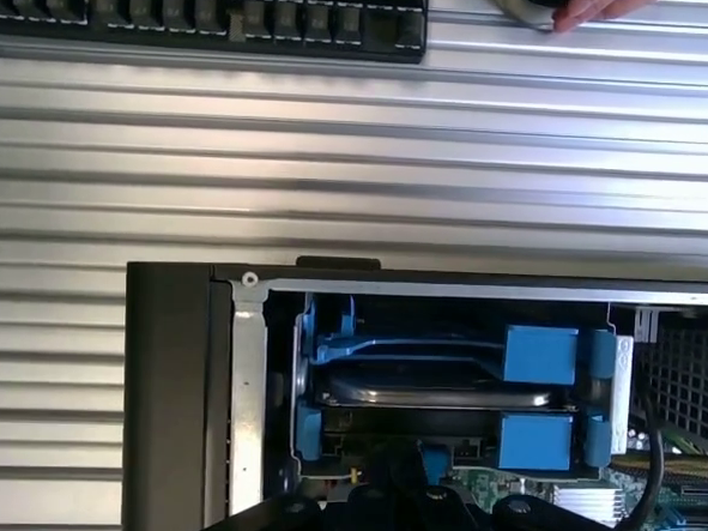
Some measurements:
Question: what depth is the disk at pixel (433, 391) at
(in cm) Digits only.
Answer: 17.7

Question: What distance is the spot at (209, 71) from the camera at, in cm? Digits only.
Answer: 32.5

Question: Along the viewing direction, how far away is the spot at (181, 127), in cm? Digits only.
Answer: 32.4

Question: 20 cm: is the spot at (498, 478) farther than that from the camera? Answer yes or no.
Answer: yes

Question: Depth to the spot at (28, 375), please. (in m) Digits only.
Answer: 0.319

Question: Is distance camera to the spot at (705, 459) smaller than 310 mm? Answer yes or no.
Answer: yes

